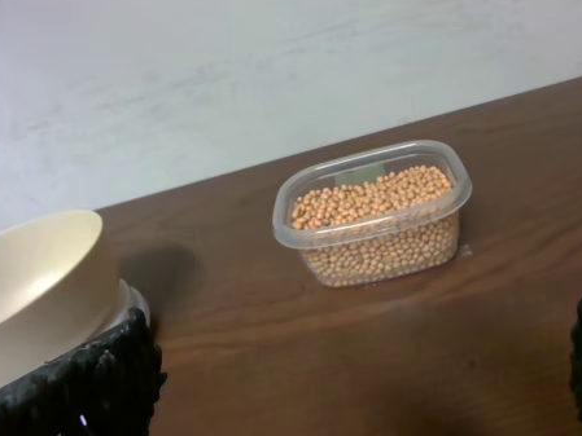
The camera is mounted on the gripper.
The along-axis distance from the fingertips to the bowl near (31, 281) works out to 0.245 m.
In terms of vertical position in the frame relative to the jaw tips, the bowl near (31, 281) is further up.
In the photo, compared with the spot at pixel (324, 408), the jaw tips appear higher.
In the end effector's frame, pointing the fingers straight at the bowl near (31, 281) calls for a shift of 0.300 m left and 0.156 m down.
